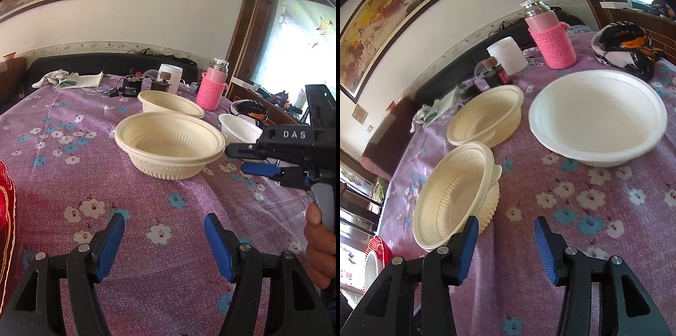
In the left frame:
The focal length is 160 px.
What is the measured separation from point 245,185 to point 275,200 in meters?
0.069

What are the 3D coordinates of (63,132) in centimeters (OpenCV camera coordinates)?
(-18.5, -6.4, 23.3)

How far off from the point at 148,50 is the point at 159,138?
161.6cm

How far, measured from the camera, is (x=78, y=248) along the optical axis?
0.068m

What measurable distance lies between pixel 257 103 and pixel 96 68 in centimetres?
137.5

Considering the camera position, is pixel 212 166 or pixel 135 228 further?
pixel 212 166

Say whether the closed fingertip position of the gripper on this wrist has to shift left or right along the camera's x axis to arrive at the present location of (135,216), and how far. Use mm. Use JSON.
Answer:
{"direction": "left", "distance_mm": 30}

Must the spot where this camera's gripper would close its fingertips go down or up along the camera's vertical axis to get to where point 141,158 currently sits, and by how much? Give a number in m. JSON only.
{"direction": "up", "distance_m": 0.049}

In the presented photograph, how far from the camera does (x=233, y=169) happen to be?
0.270 meters

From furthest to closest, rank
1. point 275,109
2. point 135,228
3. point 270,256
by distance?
point 275,109, point 135,228, point 270,256

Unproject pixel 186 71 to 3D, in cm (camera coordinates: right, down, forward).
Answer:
(19.2, -99.9, 142.5)

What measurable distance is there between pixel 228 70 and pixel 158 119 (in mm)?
1702

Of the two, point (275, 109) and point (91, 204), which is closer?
point (91, 204)

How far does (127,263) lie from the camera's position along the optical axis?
11.6 centimetres

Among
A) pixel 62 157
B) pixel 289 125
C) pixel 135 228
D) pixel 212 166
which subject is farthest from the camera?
pixel 212 166

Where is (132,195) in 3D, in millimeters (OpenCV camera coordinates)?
(-41, 31, 176)

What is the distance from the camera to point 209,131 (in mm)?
226

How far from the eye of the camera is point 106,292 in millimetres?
89

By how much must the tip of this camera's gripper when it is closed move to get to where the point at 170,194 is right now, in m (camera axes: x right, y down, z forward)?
(0.007, -0.008, 0.062)

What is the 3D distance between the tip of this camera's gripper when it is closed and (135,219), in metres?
0.040

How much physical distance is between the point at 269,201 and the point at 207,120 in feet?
0.879

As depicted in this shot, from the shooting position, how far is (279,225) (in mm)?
187

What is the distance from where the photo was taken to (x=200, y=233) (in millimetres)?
157

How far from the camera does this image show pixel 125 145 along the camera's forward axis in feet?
0.520

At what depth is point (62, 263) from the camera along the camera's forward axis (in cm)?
5.9

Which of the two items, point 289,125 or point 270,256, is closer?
point 270,256

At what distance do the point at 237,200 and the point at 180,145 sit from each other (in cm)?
12.2
